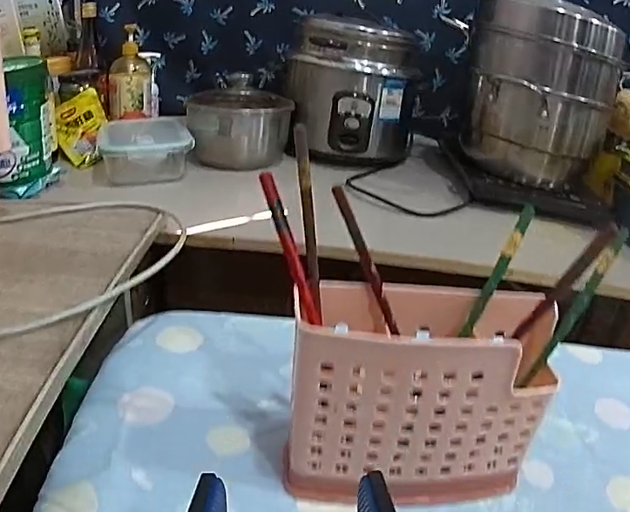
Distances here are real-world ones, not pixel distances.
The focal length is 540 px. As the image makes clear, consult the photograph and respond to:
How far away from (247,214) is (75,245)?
245mm

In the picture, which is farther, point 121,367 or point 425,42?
point 425,42

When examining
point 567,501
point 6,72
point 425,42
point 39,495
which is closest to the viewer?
point 39,495

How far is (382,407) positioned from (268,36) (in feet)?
3.256

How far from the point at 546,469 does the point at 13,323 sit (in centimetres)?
47.5

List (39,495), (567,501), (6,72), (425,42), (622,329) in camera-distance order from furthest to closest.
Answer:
(425,42), (622,329), (6,72), (567,501), (39,495)

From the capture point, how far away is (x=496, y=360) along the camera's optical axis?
12.19 inches

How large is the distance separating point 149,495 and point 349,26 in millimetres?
774

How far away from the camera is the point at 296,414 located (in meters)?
0.334

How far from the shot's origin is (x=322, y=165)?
94.4cm

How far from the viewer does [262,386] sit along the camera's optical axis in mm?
467

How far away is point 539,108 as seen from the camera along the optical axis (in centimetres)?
78.0

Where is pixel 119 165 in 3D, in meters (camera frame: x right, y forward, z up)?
(-0.289, 0.762, 0.143)

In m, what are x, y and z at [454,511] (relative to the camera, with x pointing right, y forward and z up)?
(0.106, 0.354, -0.185)

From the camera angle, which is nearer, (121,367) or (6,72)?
(121,367)

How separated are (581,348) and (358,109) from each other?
0.528 m

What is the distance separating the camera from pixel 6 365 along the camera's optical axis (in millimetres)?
359

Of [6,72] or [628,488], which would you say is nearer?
[628,488]

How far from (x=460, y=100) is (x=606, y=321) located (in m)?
0.598

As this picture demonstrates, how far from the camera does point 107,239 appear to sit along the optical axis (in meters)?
0.562

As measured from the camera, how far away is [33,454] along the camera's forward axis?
15.00 inches

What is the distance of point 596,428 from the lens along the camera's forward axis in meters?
0.446

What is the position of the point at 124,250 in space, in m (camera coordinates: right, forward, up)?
(-0.200, 0.540, 0.010)
